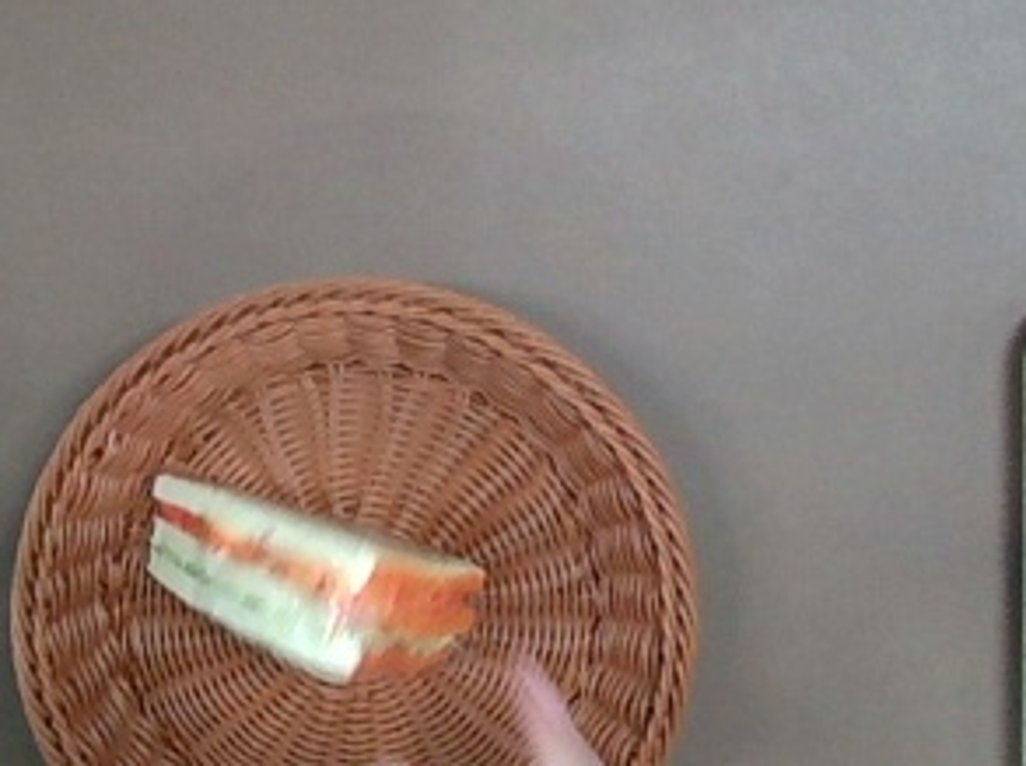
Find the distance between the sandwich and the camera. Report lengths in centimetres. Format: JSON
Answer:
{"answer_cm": 54.6}
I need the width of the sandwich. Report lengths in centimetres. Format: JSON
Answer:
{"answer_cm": 5.8}
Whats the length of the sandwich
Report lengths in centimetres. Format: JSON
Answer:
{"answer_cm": 14.0}
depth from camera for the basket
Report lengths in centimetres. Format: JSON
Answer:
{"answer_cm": 61.6}
